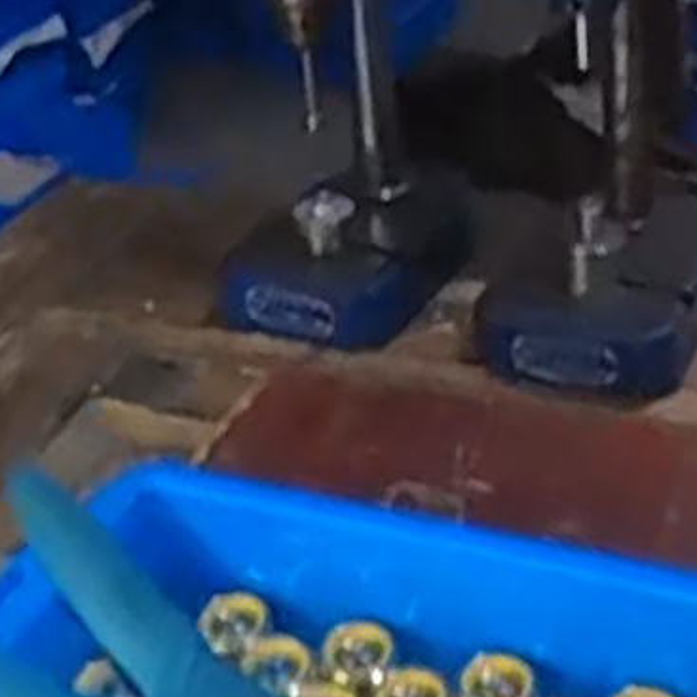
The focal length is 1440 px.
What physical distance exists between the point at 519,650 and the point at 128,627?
29.5cm

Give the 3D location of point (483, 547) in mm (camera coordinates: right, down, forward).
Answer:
(50, 73, 551)

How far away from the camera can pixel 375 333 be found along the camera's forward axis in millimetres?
967

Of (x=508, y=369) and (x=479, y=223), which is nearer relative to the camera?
(x=508, y=369)

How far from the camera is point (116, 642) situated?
0.978 feet

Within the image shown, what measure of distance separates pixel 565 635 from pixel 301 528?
11.0 centimetres

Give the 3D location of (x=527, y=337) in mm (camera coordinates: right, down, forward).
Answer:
(105, -7, 855)

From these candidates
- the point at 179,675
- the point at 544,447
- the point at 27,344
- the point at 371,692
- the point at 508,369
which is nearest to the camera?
the point at 179,675

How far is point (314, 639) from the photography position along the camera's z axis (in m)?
0.602

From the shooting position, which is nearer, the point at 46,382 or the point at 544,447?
the point at 544,447

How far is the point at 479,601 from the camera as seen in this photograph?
0.563m

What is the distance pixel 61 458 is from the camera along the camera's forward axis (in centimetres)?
84.4

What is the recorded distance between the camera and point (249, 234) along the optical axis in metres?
1.051

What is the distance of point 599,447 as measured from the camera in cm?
76.3

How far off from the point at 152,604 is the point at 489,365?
59.1cm

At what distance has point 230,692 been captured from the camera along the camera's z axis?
11.78 inches

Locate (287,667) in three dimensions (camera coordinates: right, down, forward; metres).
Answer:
(-0.024, 0.122, 0.574)

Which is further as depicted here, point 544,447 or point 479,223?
point 479,223

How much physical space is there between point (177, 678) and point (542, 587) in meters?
0.271

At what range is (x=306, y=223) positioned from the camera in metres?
0.933

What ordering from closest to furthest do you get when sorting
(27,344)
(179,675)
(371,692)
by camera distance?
(179,675) < (371,692) < (27,344)

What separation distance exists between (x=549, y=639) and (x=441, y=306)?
42.5cm

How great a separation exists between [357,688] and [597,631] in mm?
91
